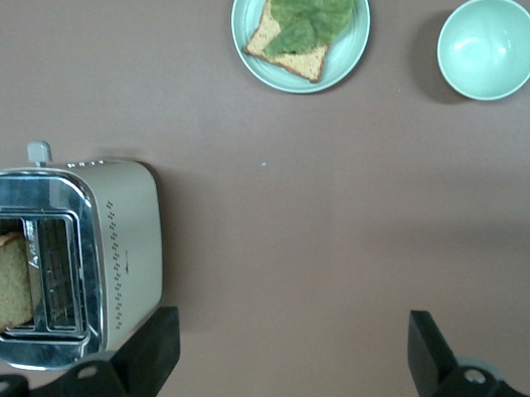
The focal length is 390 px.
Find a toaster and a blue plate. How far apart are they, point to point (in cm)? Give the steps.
Toaster: pixel (86, 215), depth ≈ 44.9 cm
Blue plate: pixel (348, 46), depth ≈ 57.0 cm
Difference across the image ≈ 39.3 cm
Depth difference = 57.0 - 44.9 = 12.1 cm
Distance = √(difference across the image² + depth difference²) = √(39.3² + 12.1²) = 41.1 cm
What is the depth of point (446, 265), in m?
0.613
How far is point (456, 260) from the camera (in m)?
0.611
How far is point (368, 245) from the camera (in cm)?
61.5
